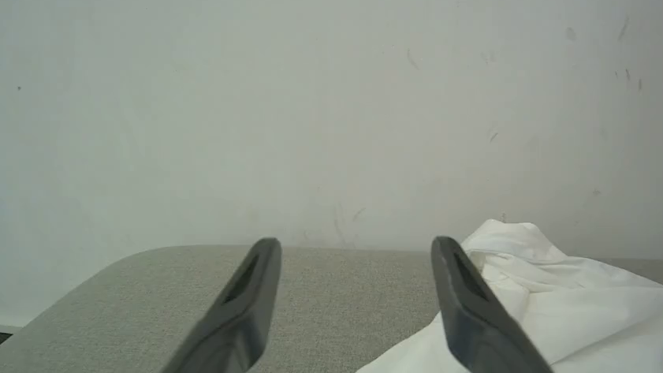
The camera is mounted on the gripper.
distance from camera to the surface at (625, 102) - 47.4cm
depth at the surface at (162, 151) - 65.7cm
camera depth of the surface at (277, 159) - 61.8cm
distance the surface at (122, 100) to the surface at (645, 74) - 75.2cm
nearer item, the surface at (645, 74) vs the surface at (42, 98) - the surface at (645, 74)
